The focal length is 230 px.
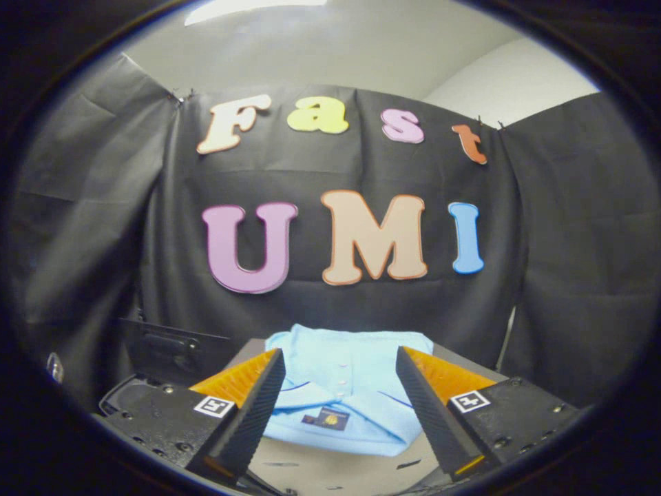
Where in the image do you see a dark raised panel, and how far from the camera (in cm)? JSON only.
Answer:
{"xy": [173, 350], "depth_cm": 36.9}

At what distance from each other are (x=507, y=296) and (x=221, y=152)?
1263mm

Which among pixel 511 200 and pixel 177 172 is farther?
pixel 511 200

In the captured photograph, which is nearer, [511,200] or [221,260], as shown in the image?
[221,260]

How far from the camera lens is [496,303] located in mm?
685

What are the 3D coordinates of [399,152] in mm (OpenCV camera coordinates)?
(233, -386, 701)

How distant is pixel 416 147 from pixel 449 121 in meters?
0.372

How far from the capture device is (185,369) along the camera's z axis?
0.364 meters

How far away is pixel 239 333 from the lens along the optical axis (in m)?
0.590

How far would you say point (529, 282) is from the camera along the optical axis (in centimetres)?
73.4

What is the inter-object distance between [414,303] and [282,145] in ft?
2.341

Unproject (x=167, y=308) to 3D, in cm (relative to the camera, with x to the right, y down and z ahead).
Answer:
(-54.3, 22.0, 57.7)

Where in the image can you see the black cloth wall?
[558,261]

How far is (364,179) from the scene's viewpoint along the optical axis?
26.16 inches

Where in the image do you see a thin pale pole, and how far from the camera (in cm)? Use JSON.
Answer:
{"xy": [507, 337], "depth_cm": 74.1}

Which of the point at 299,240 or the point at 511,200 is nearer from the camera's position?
the point at 299,240

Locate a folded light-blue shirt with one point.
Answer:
(345,385)

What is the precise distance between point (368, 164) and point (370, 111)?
1.018 ft

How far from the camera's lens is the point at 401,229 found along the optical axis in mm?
654

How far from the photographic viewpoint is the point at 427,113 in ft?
2.567

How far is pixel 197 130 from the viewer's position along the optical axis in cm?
62.2
